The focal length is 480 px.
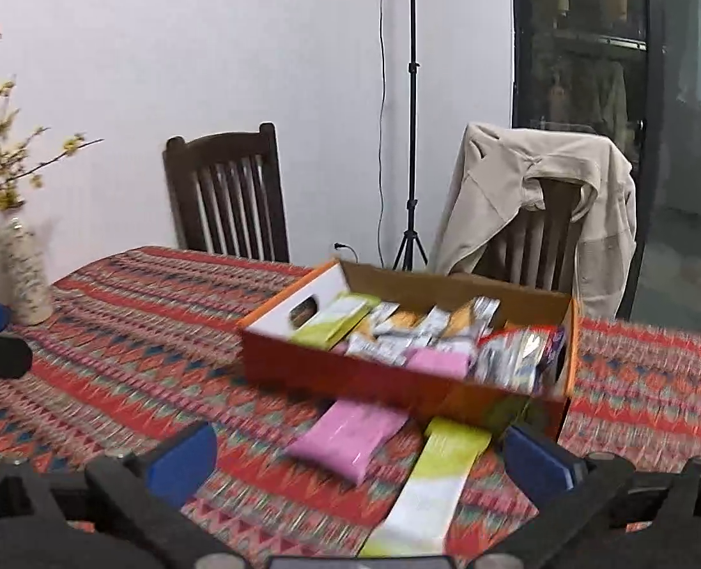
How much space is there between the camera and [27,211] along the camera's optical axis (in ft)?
2.357

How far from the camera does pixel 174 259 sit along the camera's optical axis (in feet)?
2.930

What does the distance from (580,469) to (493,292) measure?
0.506 metres

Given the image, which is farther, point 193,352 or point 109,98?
point 109,98

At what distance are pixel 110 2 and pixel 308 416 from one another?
91.4 cm

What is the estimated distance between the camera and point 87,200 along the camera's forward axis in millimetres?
845

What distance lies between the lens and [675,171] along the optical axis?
161.8cm

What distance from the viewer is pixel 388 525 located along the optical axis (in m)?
0.297

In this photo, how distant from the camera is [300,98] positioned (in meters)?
1.415

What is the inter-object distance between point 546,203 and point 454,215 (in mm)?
265

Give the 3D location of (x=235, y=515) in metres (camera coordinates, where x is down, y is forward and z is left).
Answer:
(0.176, 0.327, 0.090)

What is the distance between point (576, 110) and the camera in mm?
1747

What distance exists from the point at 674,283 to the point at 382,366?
195.3cm

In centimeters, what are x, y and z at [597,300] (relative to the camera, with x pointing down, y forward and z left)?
(3.6, 117.6, -67.6)

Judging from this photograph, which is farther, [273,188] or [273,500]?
[273,188]

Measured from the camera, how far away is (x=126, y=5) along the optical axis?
807 millimetres

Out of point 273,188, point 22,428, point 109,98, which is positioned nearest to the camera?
point 22,428

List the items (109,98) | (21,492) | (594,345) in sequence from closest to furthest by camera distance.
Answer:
(21,492)
(594,345)
(109,98)

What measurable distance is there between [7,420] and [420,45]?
1.814 metres

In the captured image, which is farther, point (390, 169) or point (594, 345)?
point (390, 169)

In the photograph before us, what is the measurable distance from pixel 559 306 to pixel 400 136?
4.702 ft

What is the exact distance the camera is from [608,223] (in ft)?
3.661

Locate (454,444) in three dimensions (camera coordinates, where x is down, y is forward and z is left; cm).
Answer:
(13.3, 37.3, -8.7)
